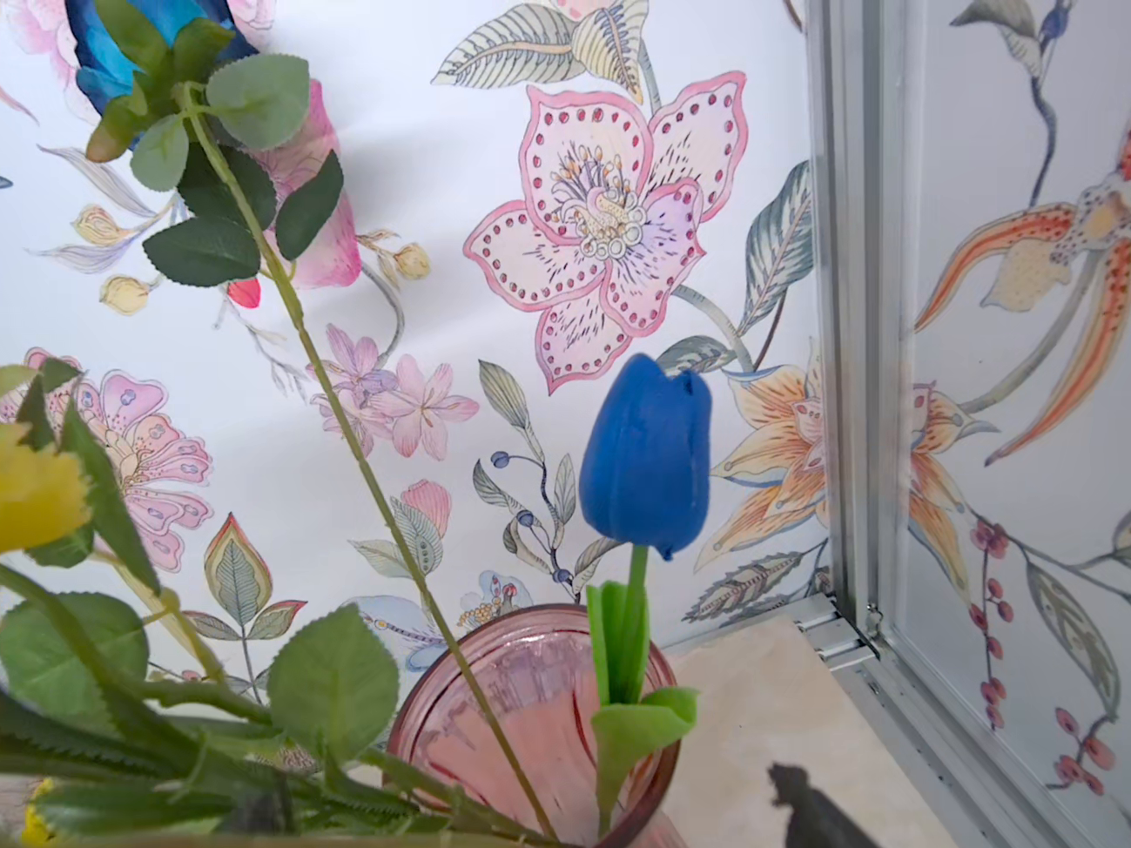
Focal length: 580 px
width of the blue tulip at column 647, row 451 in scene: 30 millimeters.
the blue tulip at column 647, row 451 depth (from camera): 135 millimeters.
